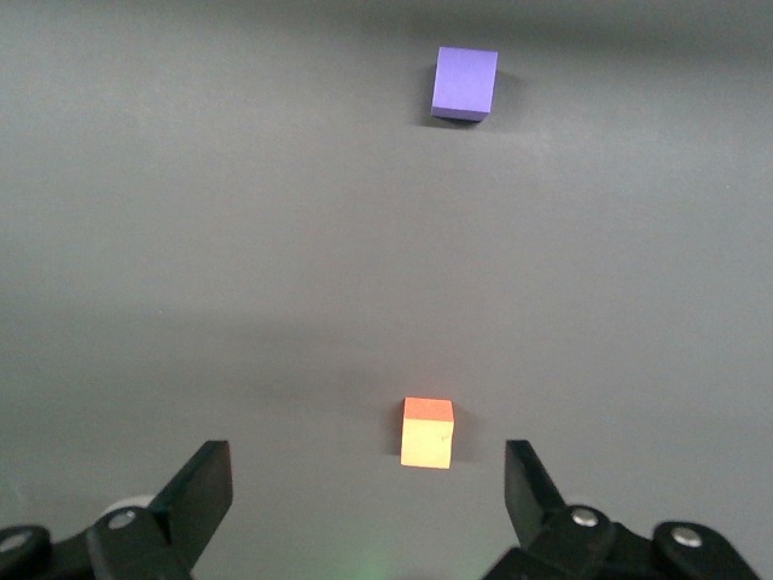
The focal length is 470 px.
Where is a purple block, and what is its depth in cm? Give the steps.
Location: (465, 73)
Opposite edges: (435, 80), (493, 87)
Span in pixels = √((493 − 435)² + (87 − 80)²) = 58 px
Real span ≈ 6.3 cm
Distance from the camera = focal length × real span / span in pixels = 470 × 6.3 / 58 = 51.1 cm
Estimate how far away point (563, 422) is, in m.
0.610
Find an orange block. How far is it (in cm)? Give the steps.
Location: (428, 417)
Opposite edges: (425, 467), (430, 398)
Span in pixels = √((430 − 425)² + (467 − 398)²) = 69 px
Real span ≈ 8.5 cm
Distance from the camera = focal length × real span / span in pixels = 470 × 8.5 / 69 = 57.9 cm
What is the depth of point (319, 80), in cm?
55.0
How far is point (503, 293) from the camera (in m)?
0.583
